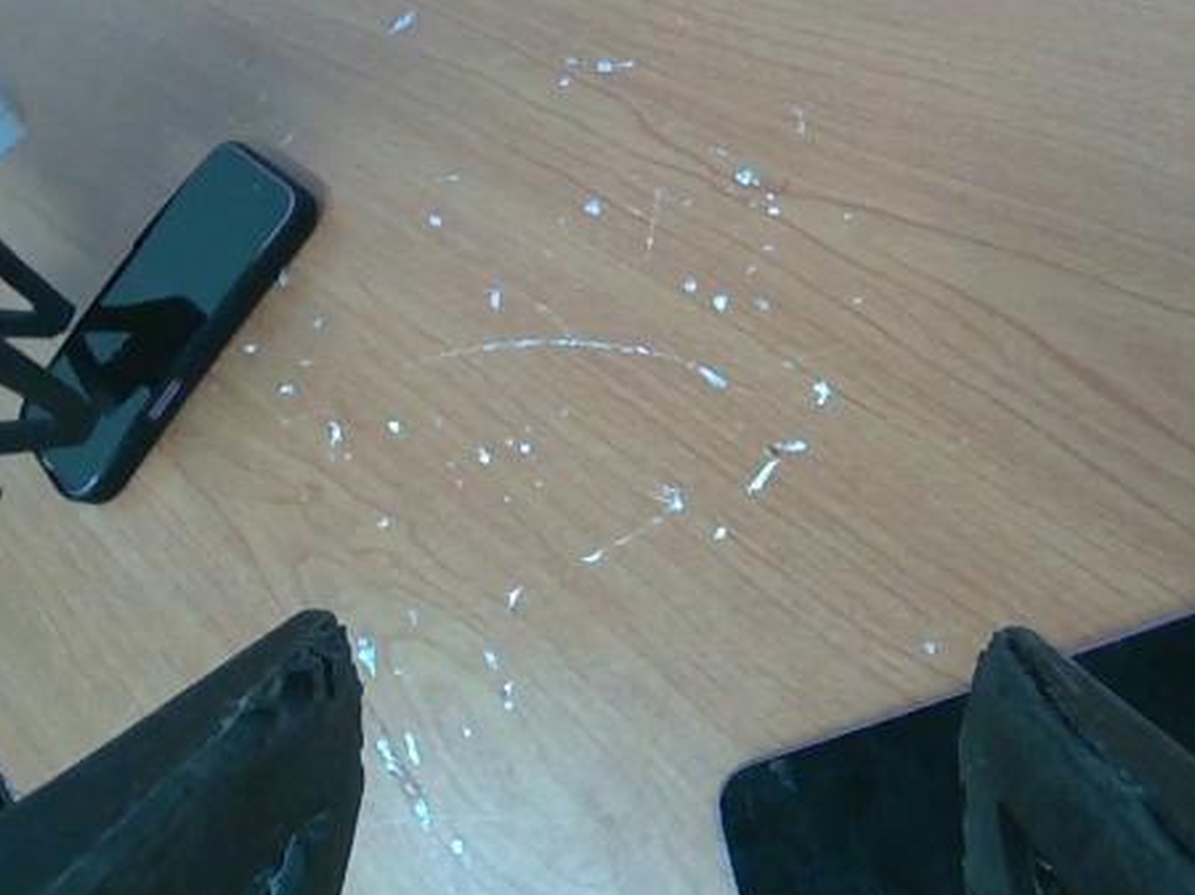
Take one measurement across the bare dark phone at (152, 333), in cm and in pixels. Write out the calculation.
Actual span ~ 15.2 cm
Edge pixels: (49, 473), (276, 165)
Span in the image = sqrt((276 - 49)**2 + (473 - 165)**2) = 383 px
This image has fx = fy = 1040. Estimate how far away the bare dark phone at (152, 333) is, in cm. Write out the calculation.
Distance = focal length * actual span / span in the image = 1040 * 15.2 / 383 = 41.3 cm
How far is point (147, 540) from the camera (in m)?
0.387
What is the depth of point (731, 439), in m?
0.302
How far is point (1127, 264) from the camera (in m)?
0.273
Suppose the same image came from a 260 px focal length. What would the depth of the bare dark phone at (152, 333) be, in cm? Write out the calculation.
Distance = focal length * actual span / span in the image = 260 * 15.2 / 383 = 10.3 cm
